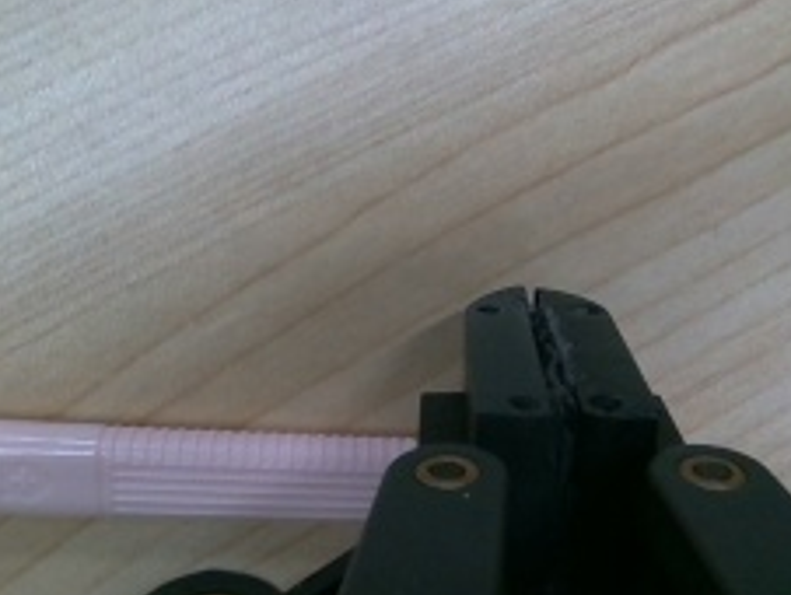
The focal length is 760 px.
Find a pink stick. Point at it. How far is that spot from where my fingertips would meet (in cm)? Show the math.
Where the fingertips would meet: at (523, 356), depth ≈ 11.2 cm
Pink stick: at (68, 470), depth ≈ 10.3 cm
Forward = object depth - fingertip depth = 10.3 - 11.2 = -0.9 cm
Right of the fingertips ≈ -6.2 cm
Down from the fingertips ≈ 1.5 cm
Total distance = √(forward² + right² + down²) = √((-0.9)² + (-6.2)² + 1.5²) = 6.4 cm
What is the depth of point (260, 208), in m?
0.101
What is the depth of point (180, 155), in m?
0.099
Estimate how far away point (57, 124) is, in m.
0.095
